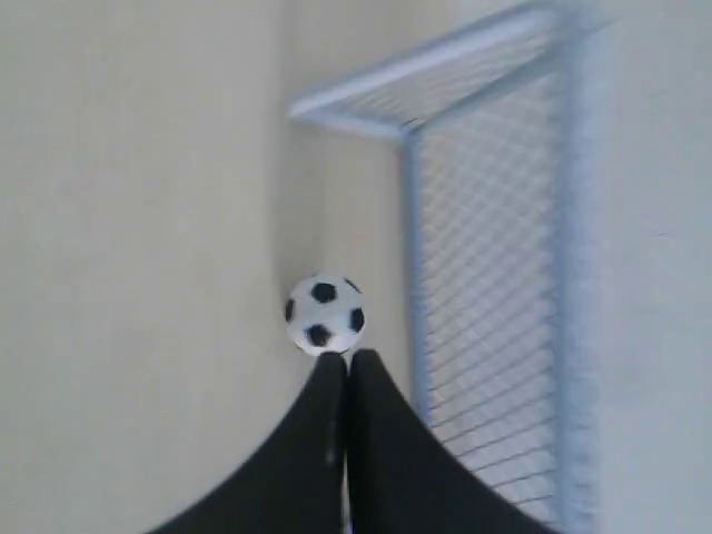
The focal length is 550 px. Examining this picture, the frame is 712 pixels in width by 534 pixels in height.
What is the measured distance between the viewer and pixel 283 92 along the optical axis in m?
0.220

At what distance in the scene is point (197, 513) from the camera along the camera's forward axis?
2.43 inches

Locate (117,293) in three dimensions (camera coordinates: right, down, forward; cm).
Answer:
(-7.6, 1.6, 17.8)

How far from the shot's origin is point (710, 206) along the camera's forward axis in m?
0.244

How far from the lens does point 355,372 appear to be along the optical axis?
10.4cm

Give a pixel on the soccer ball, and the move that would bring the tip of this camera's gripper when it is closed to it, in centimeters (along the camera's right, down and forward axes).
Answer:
[324, 315], offset (-1.1, -0.6, 8.3)

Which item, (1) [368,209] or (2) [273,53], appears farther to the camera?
(1) [368,209]

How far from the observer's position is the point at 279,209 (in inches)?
8.73

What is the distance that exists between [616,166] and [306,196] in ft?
0.515

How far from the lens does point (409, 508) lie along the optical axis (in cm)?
6.3

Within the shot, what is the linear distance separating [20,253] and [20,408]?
0.045 metres

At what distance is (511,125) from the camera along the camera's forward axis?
0.277 metres

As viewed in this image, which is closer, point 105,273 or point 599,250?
point 105,273

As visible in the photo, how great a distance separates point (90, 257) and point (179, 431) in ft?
0.226

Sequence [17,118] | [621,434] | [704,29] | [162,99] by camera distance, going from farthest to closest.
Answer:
[621,434], [704,29], [162,99], [17,118]

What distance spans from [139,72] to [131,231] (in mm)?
51

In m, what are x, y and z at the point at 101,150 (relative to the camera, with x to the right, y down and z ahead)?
(-0.078, -0.029, 0.172)

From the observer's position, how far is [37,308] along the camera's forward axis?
0.162 meters
